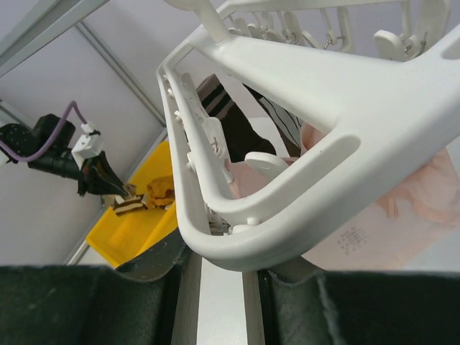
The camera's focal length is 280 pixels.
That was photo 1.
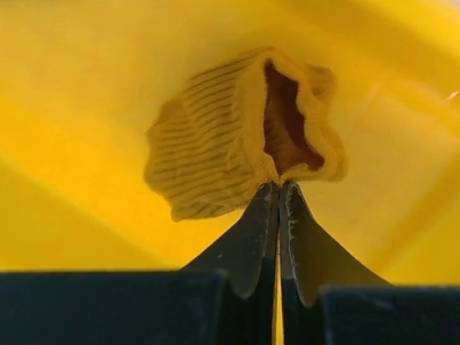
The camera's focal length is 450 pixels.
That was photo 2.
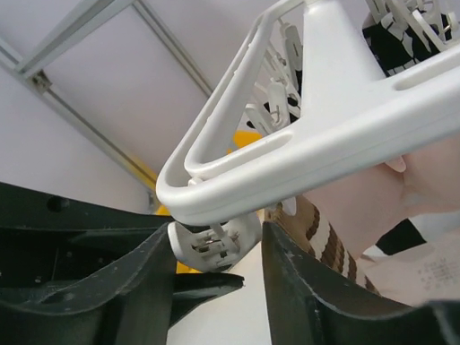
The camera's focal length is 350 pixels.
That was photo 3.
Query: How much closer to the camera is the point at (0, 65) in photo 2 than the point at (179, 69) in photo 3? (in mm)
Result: 756
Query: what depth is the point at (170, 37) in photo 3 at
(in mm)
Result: 973
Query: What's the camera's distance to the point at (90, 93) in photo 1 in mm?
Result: 885
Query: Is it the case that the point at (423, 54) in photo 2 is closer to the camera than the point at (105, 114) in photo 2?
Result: yes
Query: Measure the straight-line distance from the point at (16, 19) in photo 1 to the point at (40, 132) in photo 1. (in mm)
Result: 390
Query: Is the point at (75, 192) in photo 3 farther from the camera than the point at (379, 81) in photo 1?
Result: yes
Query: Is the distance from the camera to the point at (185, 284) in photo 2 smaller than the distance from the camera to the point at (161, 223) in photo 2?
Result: yes
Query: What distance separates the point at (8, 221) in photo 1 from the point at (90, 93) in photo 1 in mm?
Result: 435
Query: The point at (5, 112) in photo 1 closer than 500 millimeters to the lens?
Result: no
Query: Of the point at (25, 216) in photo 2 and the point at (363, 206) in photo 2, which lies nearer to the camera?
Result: point at (363, 206) in photo 2
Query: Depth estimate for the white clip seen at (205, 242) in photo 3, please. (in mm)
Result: 140
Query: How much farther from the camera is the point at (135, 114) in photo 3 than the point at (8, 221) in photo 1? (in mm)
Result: 211
